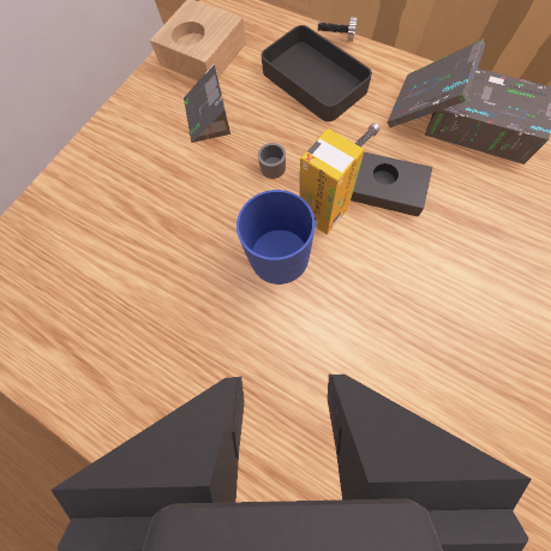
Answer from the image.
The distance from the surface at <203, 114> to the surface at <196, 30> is 13.1 cm.
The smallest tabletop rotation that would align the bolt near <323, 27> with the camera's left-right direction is 12 deg.
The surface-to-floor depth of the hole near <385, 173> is 1.2 cm.
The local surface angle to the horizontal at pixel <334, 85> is 0 deg.
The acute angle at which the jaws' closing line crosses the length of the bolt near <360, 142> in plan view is 46 deg.
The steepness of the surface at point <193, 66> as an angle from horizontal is 90 deg.
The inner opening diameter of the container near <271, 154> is 2.4 cm.
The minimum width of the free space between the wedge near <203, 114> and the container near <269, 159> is 5.6 cm.
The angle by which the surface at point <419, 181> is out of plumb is 90 deg.
